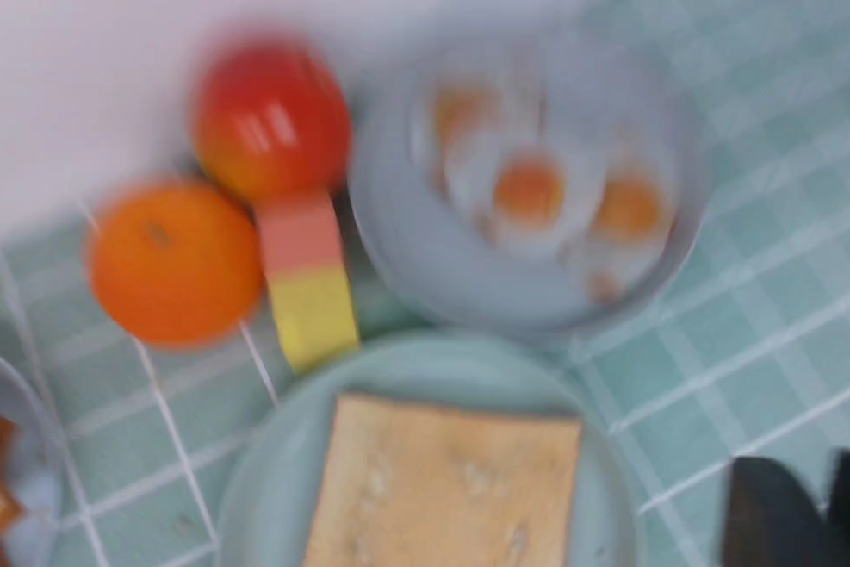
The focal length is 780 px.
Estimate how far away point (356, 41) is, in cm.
44.4
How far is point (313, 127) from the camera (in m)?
0.375
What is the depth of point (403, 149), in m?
0.438
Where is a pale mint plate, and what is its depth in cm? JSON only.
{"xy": [469, 371], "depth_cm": 39.1}
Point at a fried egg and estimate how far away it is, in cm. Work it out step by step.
Position in the image: (527, 177)
Endpoints: (445, 175), (599, 203)
Apparent size = √((599 − 445)² + (203 − 175)²) = 157 px
Physical size ≈ 8.8 cm
Distance = focal length × physical size / apparent size = 780 × 8.8 / 157 = 43.7 cm
